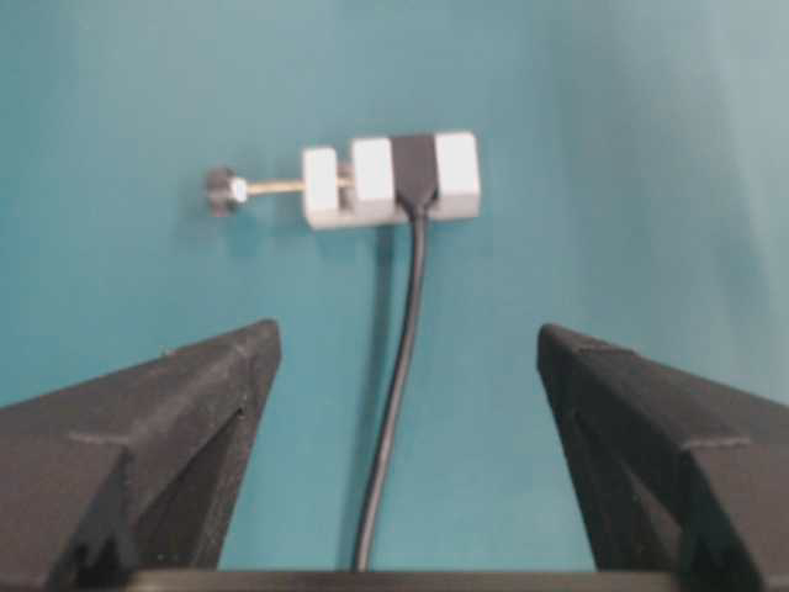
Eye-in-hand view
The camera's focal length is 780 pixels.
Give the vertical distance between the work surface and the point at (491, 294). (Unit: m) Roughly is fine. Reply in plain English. The point at (491, 294) is 0.00 m above the work surface.
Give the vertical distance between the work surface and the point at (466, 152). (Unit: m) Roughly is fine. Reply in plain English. The point at (466, 152) is 0.02 m above the work surface.
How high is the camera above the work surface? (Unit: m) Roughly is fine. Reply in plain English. The camera is 0.28 m above the work surface.
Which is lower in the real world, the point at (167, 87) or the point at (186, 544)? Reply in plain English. The one that's lower is the point at (167, 87).
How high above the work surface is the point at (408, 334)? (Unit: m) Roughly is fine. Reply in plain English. Relative to the work surface, the height of the point at (408, 334) is 0.02 m.
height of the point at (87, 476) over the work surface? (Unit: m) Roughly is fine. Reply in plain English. The point at (87, 476) is 0.21 m above the work surface.
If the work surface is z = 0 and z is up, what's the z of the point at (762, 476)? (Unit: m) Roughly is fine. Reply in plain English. Relative to the work surface, the height of the point at (762, 476) is 0.21 m.
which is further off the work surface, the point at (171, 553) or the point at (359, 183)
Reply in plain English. The one that's higher is the point at (171, 553).
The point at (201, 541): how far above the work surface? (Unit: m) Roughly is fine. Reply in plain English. Relative to the work surface, the height of the point at (201, 541) is 0.17 m.
